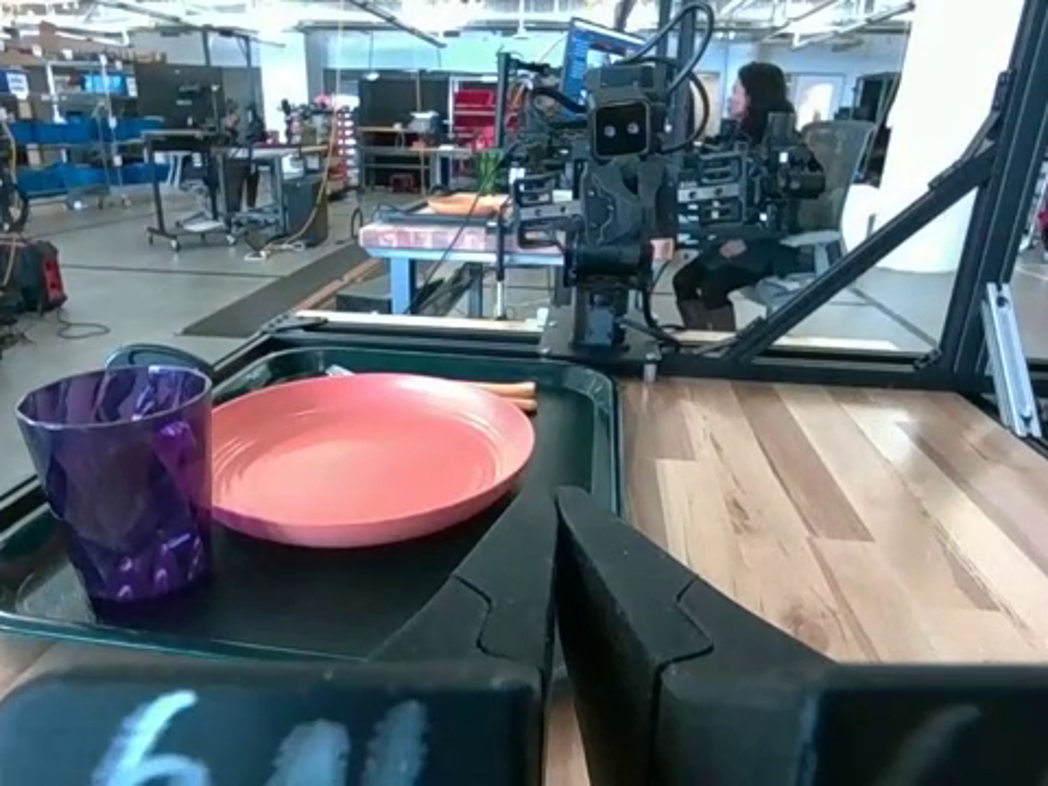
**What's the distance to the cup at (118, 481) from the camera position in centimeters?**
35.0

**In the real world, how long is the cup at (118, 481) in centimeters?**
12.9

